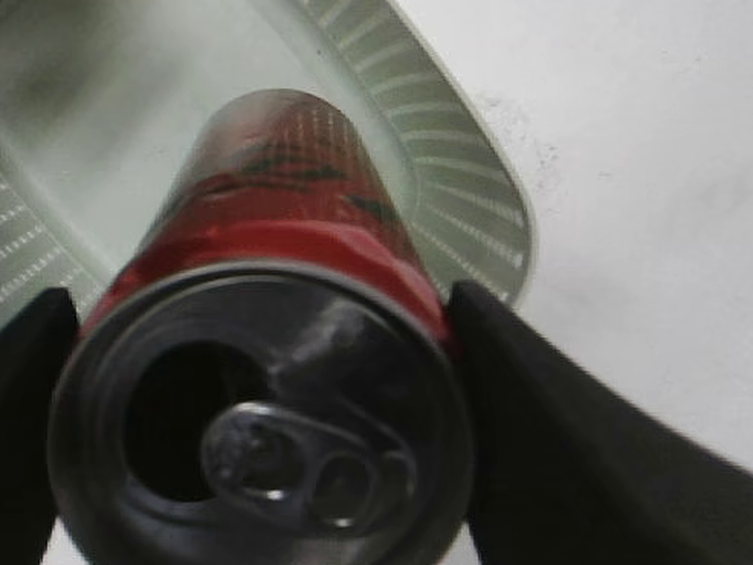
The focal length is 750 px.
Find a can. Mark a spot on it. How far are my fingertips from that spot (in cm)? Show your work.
Where the fingertips would meet: at (263, 349), depth ≈ 12.1 cm
Can: at (261, 429), depth ≈ 9.4 cm
Forward = object depth − fingertip depth = 9.4 − 12.1 = -2.7 cm
Right of the fingertips ≈ 0.0 cm
Down from the fingertips ≈ 0.4 cm
Distance = √(forward² + right² + down²) = √((-2.7)² + 0.0² + 0.4²) = 2.7 cm
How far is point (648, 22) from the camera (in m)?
0.33
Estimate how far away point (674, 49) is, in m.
0.33
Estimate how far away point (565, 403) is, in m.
0.09
